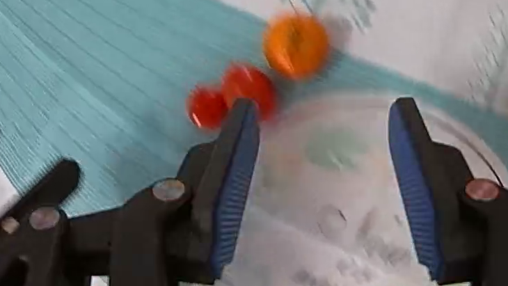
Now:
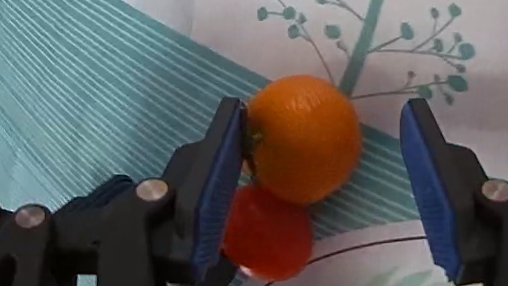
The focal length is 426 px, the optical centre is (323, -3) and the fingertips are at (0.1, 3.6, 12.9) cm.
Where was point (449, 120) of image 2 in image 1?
[361, 40]
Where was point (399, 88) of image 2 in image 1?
[336, 22]
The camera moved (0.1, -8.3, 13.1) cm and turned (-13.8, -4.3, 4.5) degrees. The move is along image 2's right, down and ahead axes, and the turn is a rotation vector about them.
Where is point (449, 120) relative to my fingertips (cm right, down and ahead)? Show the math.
In image 1: (361, 40)
Lens distortion: large, but it has little effect on this depth
Corrected for the turn = (361, 40) rotated by (13.8, 4.3, -4.5) degrees = (393, -68)
Shift in y = -68 - 120 = -188 px
Pixels from centre = -68 - (-3) = -65 px
Depth = (focal length * move down - pixels from centre * move ahead) / shift = (426 * (-8.3) - (-65) * 13.1) / (-188) = (-3535.8 - (-851.5)) / (-188) = -2684.3 / (-188) = 14.3 cm
Right of the camera ~ 4.5 cm
Down from the camera ~ 4.4 cm
From the fingertips = (right, down, depth) - fingertips = (4.5, 4.4, 14.3) - (0.1, 3.6, 12.9) = (4.4, 0.8, 1.4) cm
If I closed now, would that point be between the fingertips? maybe
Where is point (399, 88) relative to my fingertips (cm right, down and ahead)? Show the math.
In image 1: (336, 22)
Lens distortion: small
Corrected for the turn = (336, 22) rotated by (13.8, 4.3, -4.5) degrees = (367, -84)
Shift in y = -84 - 88 = -172 px
Pixels from centre = -84 - (-3) = -81 px
Depth = (focal length * move down - pixels from centre * move ahead) / shift = (426 * (-8.3) - (-81) * 13.1) / (-172) = (-3535.8 - (-1061.1)) / (-172) = -2474.7 / (-172) = 14.4 cm
Right of the camera = (x - centre x) * depth / focal length = (399 - 323) * 14.4 / 426 = 2.6 cm
Down from the camera = (y - centre y) * depth / focal length = (88 - (-3)) * 14.4 / 426 = 3.1 cm
From the fingertips = (right, down, depth) - fingertips = (2.6, 3.1, 14.4) - (0.1, 3.6, 12.9) = (2.5, -0.5, 1.5) cm
If I closed now, would that point be between the fingertips? no
